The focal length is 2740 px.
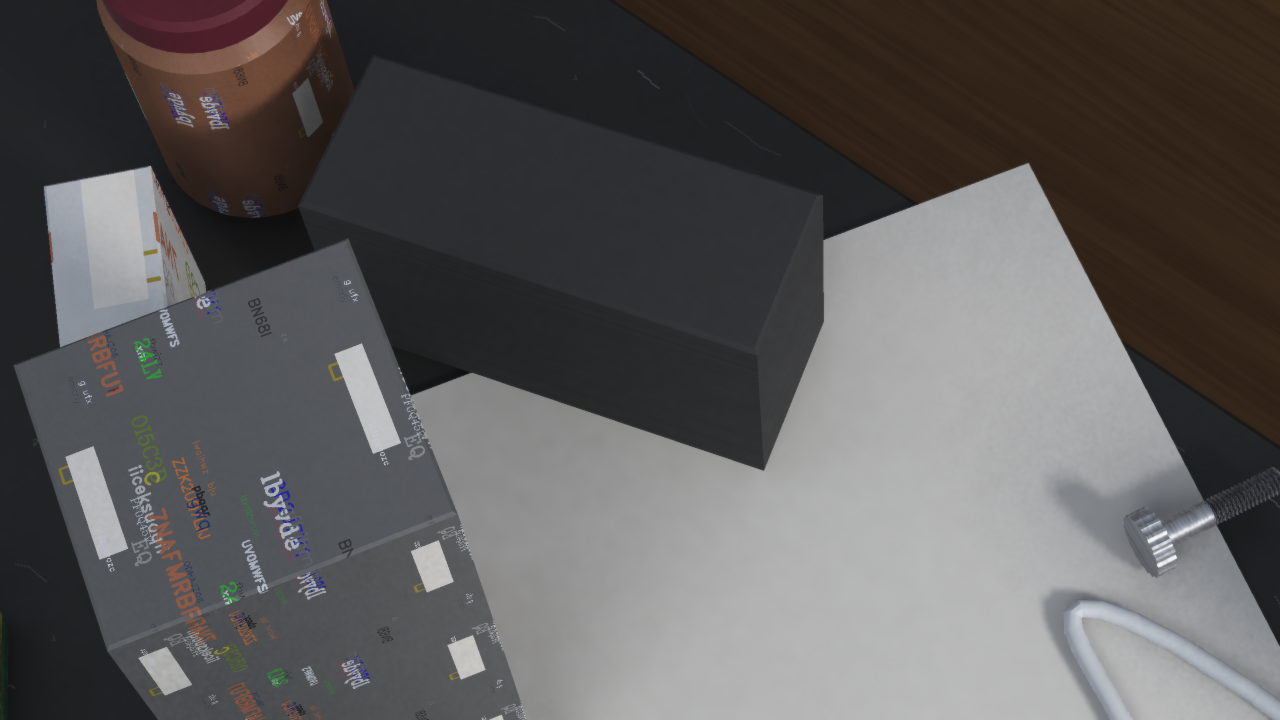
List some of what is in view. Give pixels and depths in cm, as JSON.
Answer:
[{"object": "block", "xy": [575, 258], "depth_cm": 73.4}, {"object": "box", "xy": [267, 509], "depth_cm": 57.1}]

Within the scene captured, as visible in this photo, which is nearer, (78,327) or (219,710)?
(219,710)

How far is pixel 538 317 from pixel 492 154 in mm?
46

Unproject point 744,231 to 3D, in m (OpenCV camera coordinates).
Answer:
(0.028, -0.034, 0.734)

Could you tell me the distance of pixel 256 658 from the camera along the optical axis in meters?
0.59

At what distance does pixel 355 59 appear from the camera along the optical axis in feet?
2.83

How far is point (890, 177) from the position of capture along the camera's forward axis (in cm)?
169.1

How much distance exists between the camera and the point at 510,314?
0.76 meters

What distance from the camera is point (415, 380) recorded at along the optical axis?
2.672 feet

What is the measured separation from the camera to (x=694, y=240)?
0.73 meters

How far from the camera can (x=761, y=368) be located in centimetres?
73.2

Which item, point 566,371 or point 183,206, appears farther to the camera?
point 183,206

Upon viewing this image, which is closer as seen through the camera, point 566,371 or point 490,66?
point 566,371

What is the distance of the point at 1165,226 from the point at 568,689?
809mm

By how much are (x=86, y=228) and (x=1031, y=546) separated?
0.28m

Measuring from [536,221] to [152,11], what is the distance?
119 millimetres

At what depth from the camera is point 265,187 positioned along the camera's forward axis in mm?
818

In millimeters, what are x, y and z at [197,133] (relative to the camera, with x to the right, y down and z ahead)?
(-128, -65, 789)
